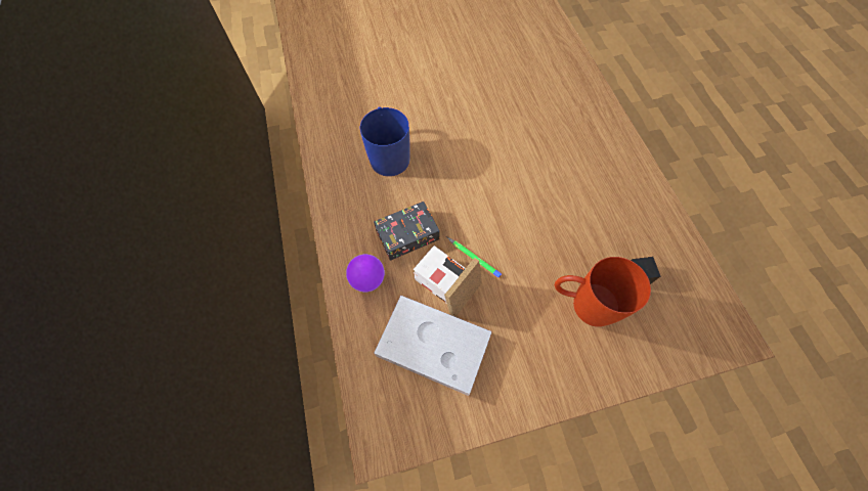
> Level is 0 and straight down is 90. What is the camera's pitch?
approximately 65°
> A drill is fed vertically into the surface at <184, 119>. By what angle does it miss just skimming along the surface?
approximately 0°
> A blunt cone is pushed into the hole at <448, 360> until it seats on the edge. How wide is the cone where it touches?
approximately 1.1 inches
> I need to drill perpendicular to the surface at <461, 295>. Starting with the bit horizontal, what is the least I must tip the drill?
approximately 10°
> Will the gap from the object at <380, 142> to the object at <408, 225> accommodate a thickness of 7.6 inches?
no
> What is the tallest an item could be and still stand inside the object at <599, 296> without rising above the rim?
approximately 4.2 inches
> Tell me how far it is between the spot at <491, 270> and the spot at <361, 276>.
approximately 9.3 inches
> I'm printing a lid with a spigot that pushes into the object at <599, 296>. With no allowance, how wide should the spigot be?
approximately 3.6 inches
